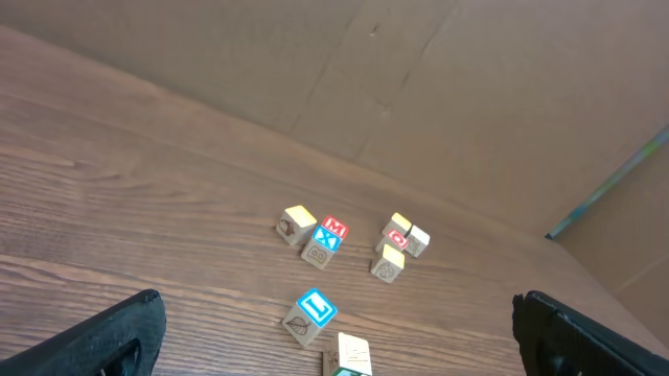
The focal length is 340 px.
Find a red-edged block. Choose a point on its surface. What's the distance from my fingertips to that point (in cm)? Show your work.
Where the fingertips would meet: at (332, 308), depth ≈ 9.5 cm
Red-edged block: at (332, 225), depth ≈ 40.4 cm
Forward = object depth − fingertip depth = 40.4 − 9.5 = 30.9 cm
Right of the fingertips ≈ -0.2 cm
Down from the fingertips ≈ 0.9 cm
Distance = √(forward² + right² + down²) = √(30.9² + (-0.2)² + 0.9²) = 30.9 cm
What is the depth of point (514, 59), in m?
0.632
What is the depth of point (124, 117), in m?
0.417
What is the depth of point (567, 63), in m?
0.659
